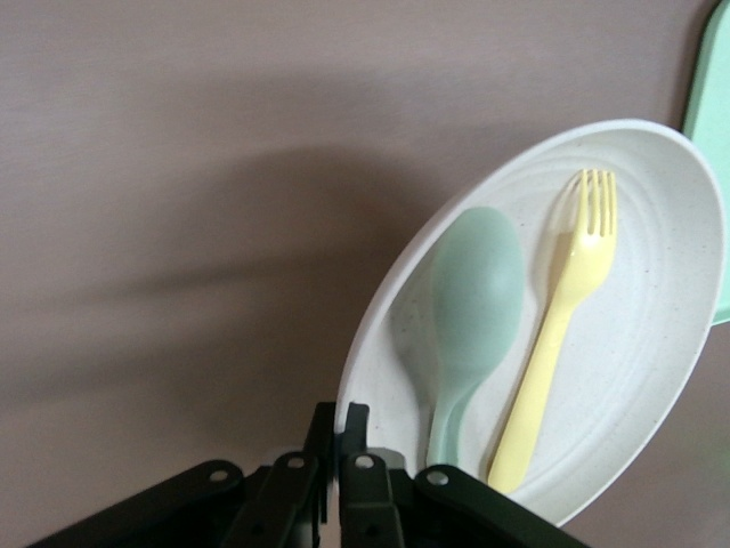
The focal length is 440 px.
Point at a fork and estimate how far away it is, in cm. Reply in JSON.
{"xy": [589, 259], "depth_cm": 16.9}
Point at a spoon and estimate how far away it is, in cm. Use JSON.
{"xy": [477, 267], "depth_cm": 14.8}
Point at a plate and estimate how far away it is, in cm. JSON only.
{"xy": [637, 333], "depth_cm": 20.9}
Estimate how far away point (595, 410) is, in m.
0.216
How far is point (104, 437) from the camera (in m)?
0.235
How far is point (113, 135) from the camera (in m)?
0.195
